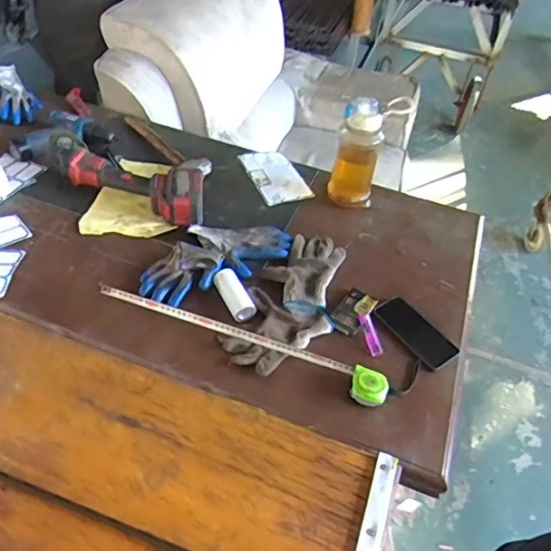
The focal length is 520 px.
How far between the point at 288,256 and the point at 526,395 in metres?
1.209

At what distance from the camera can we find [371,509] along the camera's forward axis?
0.709 m

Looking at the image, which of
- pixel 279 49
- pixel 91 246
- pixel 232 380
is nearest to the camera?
pixel 232 380

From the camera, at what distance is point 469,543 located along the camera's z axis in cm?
144.1

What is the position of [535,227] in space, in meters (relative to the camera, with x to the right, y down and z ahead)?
(1.059, -0.194, 2.128)

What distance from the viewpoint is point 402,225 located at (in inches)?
45.25

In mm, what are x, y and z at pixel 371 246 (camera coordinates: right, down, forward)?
(201, -60, 1096)

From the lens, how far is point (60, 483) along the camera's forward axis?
27.80 inches

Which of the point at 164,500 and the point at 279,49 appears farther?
the point at 279,49

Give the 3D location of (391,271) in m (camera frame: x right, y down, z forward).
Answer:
(0.229, -0.008, 1.033)

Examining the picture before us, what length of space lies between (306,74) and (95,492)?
70.74 inches

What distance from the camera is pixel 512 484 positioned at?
1.570 m

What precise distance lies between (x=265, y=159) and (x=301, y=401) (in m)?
0.657

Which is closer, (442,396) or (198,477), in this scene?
(198,477)

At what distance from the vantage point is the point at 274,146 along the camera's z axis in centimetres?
208.5

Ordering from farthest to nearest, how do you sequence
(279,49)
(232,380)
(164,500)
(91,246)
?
(279,49), (91,246), (232,380), (164,500)

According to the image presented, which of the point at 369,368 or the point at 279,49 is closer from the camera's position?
the point at 369,368

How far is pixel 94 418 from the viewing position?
0.780m

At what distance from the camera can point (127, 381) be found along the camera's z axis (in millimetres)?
819

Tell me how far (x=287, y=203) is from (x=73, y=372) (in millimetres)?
589

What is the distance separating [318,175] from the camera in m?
1.294

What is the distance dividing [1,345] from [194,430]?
355 millimetres

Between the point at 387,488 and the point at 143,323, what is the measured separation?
18.18 inches
